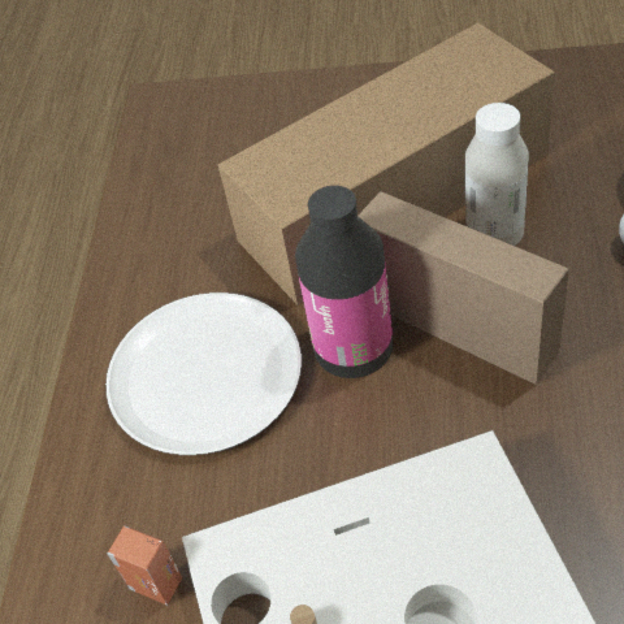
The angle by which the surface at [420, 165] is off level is 90°.
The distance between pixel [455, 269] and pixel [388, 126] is 15 centimetres.
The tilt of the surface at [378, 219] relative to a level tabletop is 0°.
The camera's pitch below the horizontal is 50°.
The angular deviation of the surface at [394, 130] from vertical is 90°.
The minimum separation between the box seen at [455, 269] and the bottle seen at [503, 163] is 6 centimetres.
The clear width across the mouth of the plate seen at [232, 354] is 14 centimetres.
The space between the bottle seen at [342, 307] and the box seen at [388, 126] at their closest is 3 centimetres.
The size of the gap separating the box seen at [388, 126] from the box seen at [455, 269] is 2 centimetres.
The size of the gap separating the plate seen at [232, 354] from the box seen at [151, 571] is 8 centimetres.
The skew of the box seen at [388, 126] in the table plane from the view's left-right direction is 34°.
